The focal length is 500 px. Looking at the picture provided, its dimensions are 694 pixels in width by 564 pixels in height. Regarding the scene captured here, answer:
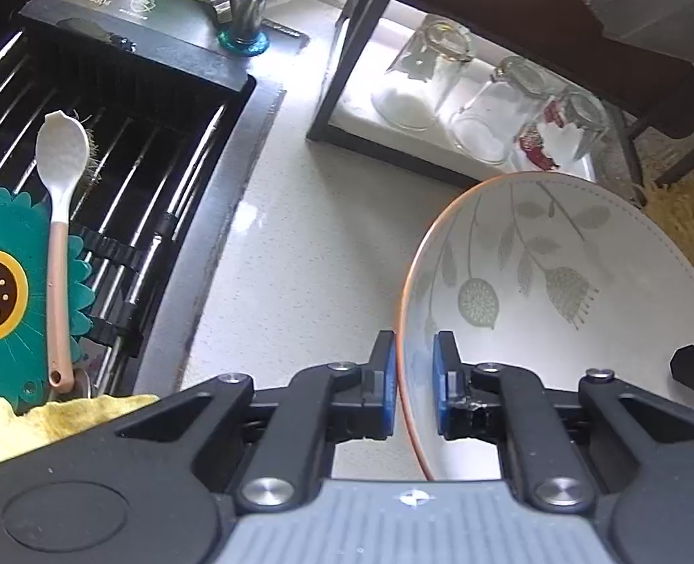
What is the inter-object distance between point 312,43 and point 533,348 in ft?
1.119

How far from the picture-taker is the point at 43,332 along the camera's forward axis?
31.4 cm

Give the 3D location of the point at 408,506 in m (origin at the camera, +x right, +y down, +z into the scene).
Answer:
(0.007, 0.029, 0.060)

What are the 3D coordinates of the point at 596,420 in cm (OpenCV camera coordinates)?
(4.6, 2.7, 8.4)

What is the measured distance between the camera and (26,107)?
1.227 ft

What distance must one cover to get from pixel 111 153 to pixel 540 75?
37.4 cm

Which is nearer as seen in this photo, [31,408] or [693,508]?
[693,508]

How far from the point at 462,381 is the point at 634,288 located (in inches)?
5.97

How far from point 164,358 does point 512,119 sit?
0.343 meters

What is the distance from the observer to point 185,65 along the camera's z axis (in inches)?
14.05

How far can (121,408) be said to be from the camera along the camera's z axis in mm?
248

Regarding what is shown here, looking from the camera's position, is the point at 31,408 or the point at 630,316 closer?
the point at 630,316

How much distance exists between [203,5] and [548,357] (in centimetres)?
40.1

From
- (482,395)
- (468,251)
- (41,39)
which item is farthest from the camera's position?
(41,39)

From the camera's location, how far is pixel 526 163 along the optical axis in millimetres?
417

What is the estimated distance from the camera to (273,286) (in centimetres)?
31.3

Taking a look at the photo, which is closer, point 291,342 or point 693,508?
point 693,508

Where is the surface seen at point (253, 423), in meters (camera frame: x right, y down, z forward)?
(-0.018, 0.027, 0.094)

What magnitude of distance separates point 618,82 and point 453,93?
5.80 inches

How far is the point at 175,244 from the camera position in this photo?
308mm

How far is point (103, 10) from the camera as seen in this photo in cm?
35.1

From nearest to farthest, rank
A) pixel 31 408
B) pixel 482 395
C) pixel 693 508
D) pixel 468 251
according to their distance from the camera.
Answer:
pixel 693 508 → pixel 482 395 → pixel 468 251 → pixel 31 408

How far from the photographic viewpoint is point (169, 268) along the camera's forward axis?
0.298m
